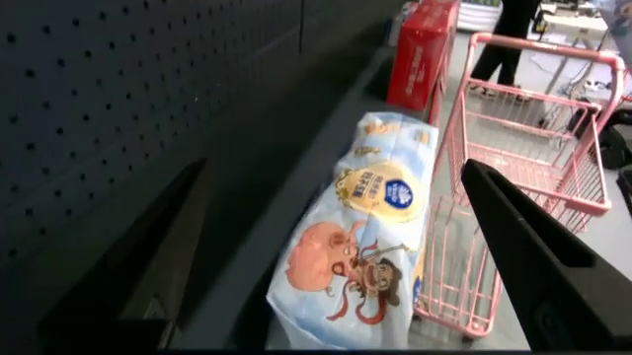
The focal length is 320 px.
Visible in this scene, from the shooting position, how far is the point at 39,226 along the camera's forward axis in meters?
0.284

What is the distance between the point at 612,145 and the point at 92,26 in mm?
2696

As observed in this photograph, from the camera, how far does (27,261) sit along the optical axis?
0.278 meters

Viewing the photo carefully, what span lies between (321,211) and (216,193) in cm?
18.4

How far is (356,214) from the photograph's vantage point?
0.670ft

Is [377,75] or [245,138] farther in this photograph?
[377,75]

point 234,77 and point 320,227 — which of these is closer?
point 320,227

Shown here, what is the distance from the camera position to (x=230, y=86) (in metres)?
0.510

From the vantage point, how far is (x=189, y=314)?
0.846 ft

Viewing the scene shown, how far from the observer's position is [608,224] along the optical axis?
1.673 m

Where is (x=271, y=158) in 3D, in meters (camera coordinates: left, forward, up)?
(0.054, 0.416, 0.031)

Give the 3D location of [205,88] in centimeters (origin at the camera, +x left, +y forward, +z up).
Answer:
(15.1, 45.8, 13.4)

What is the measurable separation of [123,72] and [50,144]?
0.339ft

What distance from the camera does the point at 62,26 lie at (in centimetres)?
27.4

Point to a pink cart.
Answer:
(534,148)

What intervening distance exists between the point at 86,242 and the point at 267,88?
375 mm

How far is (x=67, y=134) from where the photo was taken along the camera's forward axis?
0.295 m

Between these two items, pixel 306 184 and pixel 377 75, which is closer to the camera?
pixel 306 184
